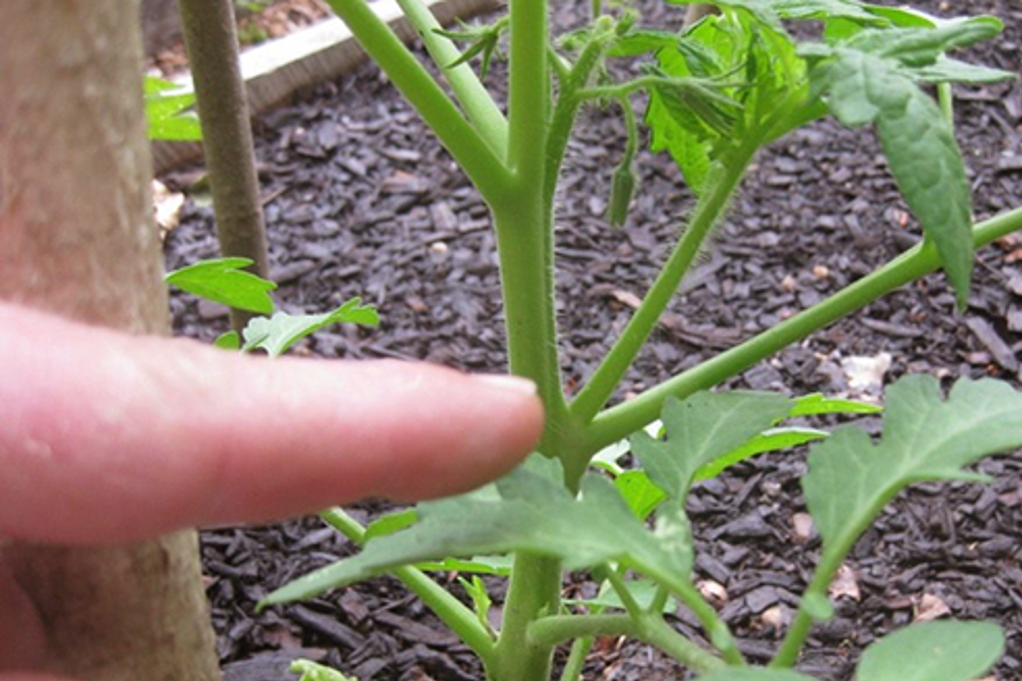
Q: How far into the scene is the green foliage at pixel 927,447, counting from the camera in inches? Leave out the unit.
A: 9.6
Q: Distance of the green foliage at pixel 927,447 relative to the young leaf at pixel 514,528 in inches? Leave out the unit.
A: 2.1
Q: Would the young leaf at pixel 514,528 be more than 20 inches from the camera in this shot?
A: no
